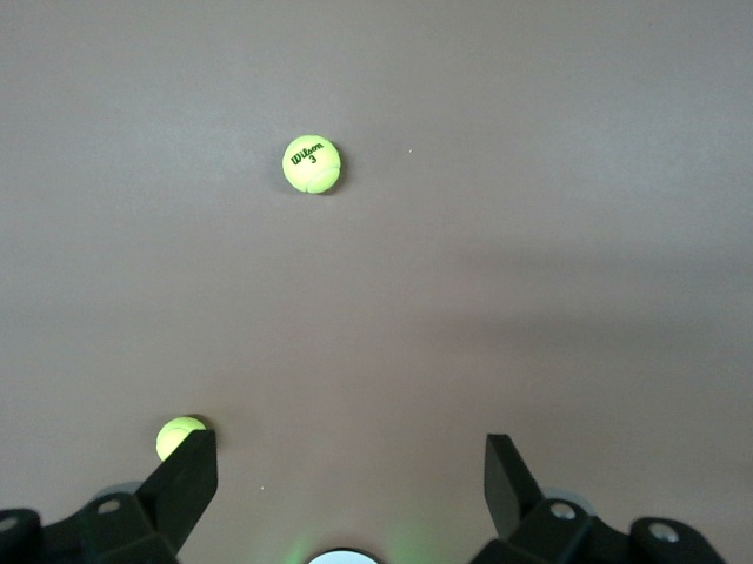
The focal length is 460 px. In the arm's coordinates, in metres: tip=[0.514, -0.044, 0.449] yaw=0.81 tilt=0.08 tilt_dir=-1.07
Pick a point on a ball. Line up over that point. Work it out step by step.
Ball: at (312, 158)
Spot straight below the gripper: (380, 279)
Gap right in the image: about -0.075 m
Gap up in the image: about 0.151 m
Image right, in the arm's axes = (cos(yaw), sin(yaw)) = (cos(0.81), sin(0.81)) = (0.689, 0.724)
Image up, in the arm's axes = (-sin(yaw), cos(yaw)) = (-0.724, 0.689)
Move = gap right * image right + gap up * image up = -0.075 * (0.689, 0.724) + 0.151 * (-0.724, 0.689) = (-0.161, 0.050) m
Goal = tip + move = (0.514, -0.044) + (-0.161, 0.050) = (0.353, 0.006) m
Distance to move = sqrt((-0.161)^2 + 0.050^2) = 0.169 m
Lined up already (within 0.02 m)? 0.169 >= 0.02, so no
